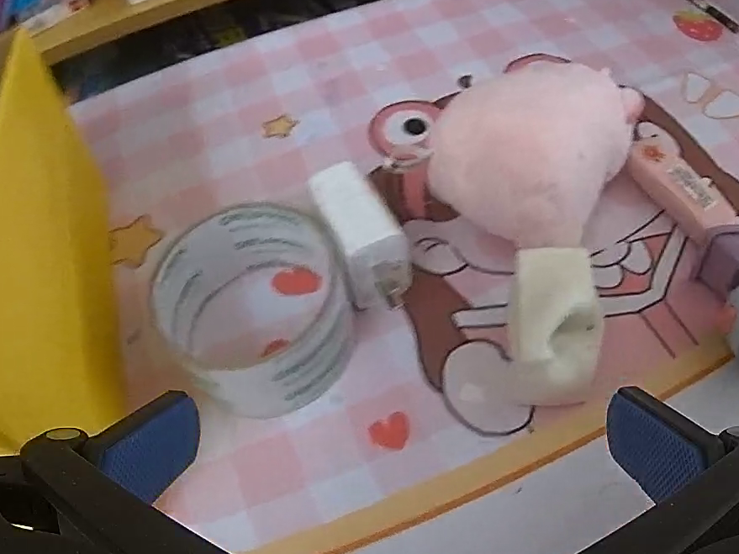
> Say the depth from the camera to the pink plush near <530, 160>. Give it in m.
Around 0.251 m.
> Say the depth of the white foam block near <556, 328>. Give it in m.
Around 0.230 m.
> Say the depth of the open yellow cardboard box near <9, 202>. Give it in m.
Around 0.203 m.
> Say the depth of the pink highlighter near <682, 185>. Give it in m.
Around 0.297 m.
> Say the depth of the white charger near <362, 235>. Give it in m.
Around 0.260 m.
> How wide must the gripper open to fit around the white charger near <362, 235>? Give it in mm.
Around 26 mm.
